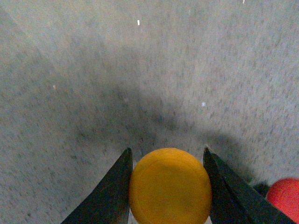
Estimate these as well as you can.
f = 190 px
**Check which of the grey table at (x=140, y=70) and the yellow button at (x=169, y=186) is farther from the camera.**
the grey table

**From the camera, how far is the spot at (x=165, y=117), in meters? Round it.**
0.22 meters

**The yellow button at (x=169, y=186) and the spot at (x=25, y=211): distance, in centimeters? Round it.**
18 centimeters

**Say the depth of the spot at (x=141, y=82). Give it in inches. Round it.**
9 inches

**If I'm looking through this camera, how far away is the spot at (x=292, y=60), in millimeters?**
237 millimeters

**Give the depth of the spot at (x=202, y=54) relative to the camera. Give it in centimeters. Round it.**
25 centimeters

